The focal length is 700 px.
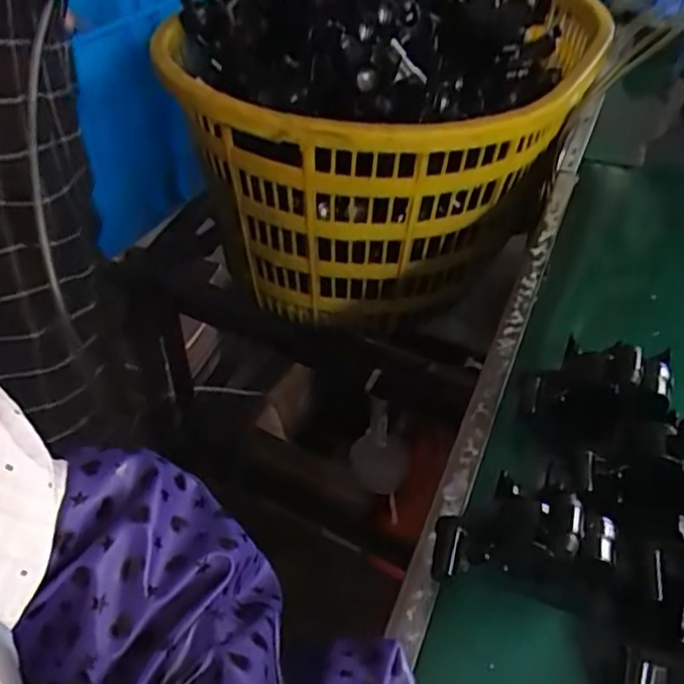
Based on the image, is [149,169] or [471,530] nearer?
[471,530]

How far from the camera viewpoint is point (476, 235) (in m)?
0.821

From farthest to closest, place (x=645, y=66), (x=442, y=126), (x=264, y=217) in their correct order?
(x=645, y=66) → (x=264, y=217) → (x=442, y=126)

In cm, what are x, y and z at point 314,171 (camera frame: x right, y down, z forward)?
(-2.7, -17.0, 70.6)

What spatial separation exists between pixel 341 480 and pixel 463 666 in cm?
76.2

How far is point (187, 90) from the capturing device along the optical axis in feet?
2.388

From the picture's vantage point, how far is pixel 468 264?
2.762 feet

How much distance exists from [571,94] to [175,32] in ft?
1.585

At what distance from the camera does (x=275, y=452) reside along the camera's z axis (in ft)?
3.753

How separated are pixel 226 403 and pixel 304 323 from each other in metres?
0.382

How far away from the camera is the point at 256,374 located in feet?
5.099

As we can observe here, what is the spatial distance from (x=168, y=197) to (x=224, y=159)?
428 mm

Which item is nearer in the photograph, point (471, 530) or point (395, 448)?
point (471, 530)

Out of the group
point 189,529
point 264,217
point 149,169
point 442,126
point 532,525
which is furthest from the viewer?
point 149,169

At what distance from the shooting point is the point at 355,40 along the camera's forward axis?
0.836m

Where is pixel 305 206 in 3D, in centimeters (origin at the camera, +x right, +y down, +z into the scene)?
(-3.9, -14.5, 75.8)

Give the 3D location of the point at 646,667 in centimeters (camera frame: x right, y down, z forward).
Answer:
(14.4, 15.4, 32.3)

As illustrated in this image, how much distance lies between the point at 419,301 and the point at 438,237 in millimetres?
92

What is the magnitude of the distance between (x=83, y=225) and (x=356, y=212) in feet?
0.935

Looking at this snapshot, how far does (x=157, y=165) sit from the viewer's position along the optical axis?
1141 millimetres

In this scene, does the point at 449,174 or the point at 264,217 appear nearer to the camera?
the point at 449,174

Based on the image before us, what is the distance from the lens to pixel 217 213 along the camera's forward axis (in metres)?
0.902

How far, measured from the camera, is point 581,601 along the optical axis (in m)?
0.362
